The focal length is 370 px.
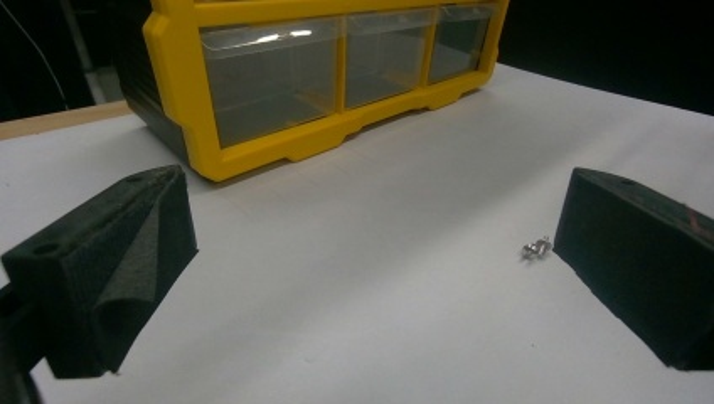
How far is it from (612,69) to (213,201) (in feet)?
2.498

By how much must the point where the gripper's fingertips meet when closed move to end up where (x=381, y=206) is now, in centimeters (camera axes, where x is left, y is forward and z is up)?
(-1.3, 16.1, -0.7)

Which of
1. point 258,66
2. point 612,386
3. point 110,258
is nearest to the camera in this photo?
point 110,258

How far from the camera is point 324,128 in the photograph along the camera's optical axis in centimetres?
31.4

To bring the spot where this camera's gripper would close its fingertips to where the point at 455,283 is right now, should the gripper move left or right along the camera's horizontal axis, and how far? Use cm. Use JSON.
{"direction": "right", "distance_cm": 5.2}

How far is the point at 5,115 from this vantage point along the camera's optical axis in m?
1.039

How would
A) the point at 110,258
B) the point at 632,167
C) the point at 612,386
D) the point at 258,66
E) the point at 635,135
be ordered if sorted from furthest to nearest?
1. the point at 635,135
2. the point at 632,167
3. the point at 258,66
4. the point at 612,386
5. the point at 110,258

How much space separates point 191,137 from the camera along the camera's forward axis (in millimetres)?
239

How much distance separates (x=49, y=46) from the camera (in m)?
1.052

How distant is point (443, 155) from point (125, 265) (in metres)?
0.304

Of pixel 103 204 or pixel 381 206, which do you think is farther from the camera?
pixel 381 206

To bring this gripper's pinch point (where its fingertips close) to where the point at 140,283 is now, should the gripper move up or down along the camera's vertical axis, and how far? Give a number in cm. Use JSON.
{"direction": "down", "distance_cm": 2.0}

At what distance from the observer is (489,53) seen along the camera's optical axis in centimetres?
45.9

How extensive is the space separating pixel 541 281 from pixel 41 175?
35.7 cm

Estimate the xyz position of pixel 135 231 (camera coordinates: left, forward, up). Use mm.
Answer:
(41, 67, -5)

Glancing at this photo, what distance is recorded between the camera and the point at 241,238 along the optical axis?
23.1 centimetres

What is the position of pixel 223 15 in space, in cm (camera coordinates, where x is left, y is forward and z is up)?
(7.9, 21.3, 11.0)

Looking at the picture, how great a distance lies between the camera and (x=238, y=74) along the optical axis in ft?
0.816

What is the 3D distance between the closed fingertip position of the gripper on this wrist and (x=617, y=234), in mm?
60

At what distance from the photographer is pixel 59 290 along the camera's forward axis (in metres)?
0.054

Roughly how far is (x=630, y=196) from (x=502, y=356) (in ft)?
0.419

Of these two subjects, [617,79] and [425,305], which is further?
[617,79]

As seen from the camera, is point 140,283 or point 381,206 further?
point 381,206

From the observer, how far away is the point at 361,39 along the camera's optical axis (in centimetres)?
31.2

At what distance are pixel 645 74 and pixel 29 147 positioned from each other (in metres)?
0.875

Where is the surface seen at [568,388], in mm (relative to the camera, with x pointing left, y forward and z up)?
(-95, 163, -84)

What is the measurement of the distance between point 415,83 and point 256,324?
0.307 metres
